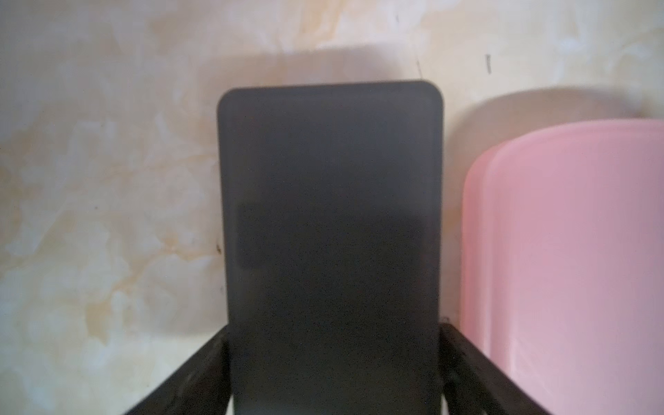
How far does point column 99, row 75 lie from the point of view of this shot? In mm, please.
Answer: 99 mm
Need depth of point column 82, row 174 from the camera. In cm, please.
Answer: 10.4 cm
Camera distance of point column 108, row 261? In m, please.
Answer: 0.107 m
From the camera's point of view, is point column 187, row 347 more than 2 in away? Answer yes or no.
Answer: Yes
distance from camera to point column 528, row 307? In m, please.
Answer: 0.091 m
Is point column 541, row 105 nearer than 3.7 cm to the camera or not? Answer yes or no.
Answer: No
